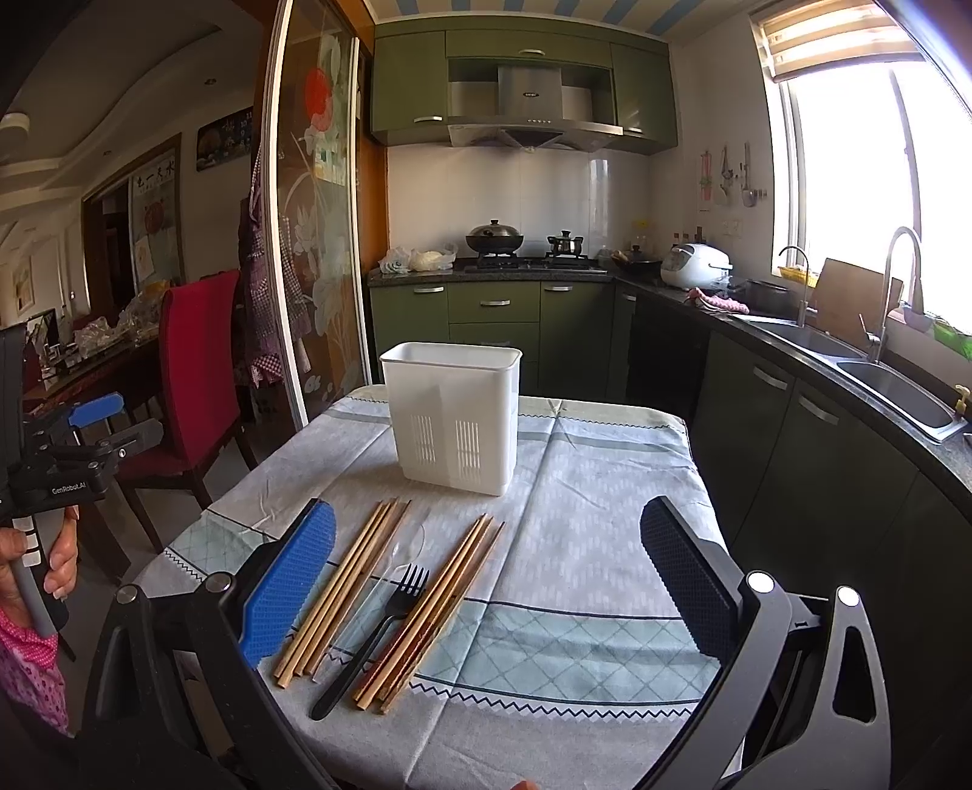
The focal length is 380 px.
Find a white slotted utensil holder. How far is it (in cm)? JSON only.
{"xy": [452, 415], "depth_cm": 38.7}
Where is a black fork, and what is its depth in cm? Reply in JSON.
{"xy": [376, 635], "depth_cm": 25.5}
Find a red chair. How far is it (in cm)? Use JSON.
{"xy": [194, 377], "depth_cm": 92.6}
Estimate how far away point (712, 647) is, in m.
0.060
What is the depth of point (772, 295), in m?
1.105
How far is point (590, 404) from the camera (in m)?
0.625
